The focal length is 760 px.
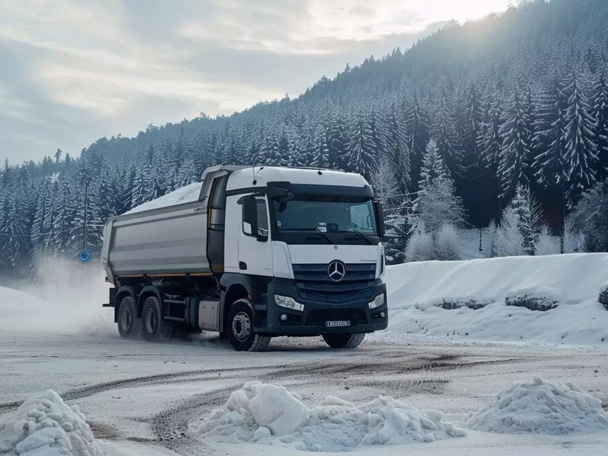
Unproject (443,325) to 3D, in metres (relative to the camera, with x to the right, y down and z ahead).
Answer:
(3.34, 2.33, 18.18)

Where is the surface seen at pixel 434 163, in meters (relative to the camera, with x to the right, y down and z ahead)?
(13.13, -6.55, 76.66)

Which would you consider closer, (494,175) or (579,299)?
(579,299)

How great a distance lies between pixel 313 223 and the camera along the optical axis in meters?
14.3

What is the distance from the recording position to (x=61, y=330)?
23.2 m

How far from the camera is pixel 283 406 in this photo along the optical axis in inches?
236

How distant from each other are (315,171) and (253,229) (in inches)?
72.7

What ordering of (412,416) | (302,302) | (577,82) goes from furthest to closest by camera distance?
(577,82) > (302,302) > (412,416)

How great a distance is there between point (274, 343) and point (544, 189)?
189ft

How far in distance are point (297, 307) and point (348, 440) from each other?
8154 millimetres

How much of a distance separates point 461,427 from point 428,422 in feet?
1.44

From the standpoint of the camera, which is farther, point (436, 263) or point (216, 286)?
point (436, 263)

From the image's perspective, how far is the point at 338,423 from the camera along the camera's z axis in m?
5.89

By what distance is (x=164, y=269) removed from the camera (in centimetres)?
1753

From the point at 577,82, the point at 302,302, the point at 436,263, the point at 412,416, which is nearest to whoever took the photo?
the point at 412,416

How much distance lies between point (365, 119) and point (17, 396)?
71.2m

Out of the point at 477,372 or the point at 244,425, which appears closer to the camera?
the point at 244,425

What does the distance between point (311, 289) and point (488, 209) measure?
66.8m

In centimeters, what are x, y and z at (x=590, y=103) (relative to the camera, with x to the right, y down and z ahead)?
(2560, -1110, 6793)

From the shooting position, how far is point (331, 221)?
1444 centimetres

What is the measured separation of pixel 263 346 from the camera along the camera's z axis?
47.9ft

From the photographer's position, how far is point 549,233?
67007 mm

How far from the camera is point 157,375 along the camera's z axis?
10835 mm
